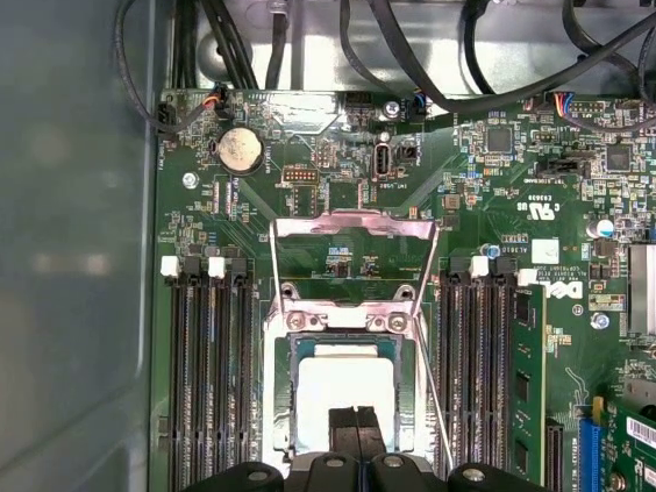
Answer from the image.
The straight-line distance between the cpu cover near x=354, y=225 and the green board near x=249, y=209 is 5 centimetres.
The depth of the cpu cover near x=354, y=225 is 22 centimetres.
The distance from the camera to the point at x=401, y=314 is 21 centimetres.
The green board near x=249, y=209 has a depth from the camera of 22 centimetres.
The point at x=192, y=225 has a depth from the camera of 22 centimetres.
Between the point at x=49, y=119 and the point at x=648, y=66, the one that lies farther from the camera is the point at x=648, y=66.
